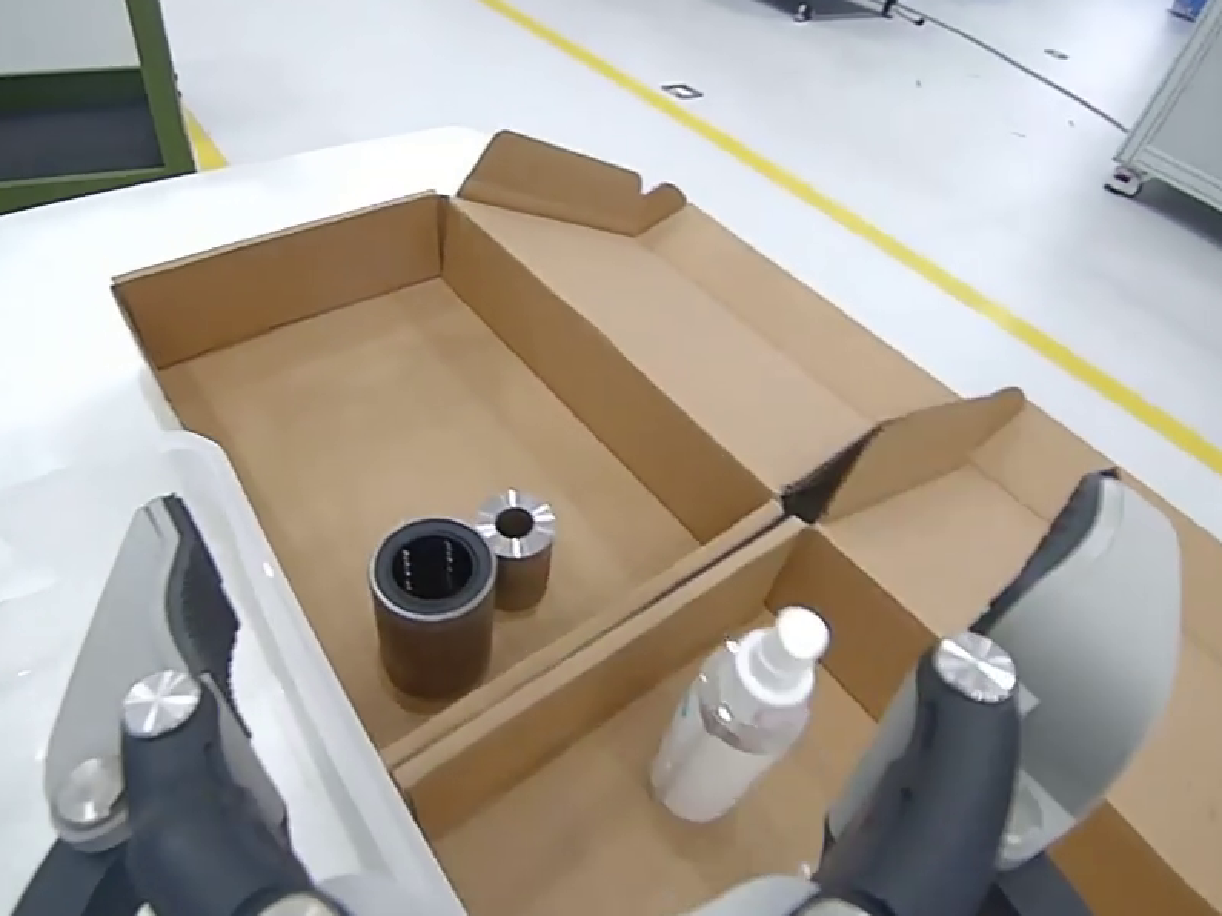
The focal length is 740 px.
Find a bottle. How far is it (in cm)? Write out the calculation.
Location: (744, 707)
Endpoints: (694, 682), (794, 743)
Size in pixels = √((794 − 694)² + (743 − 682)²) = 117 px
Real size ≈ 3.9 cm
Depth = focal length × real size ÷ size in pixels = 740 × 3.9 ÷ 117 = 24.7 cm
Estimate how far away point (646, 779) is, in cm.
32.0
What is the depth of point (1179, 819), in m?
0.273
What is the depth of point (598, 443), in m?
0.446
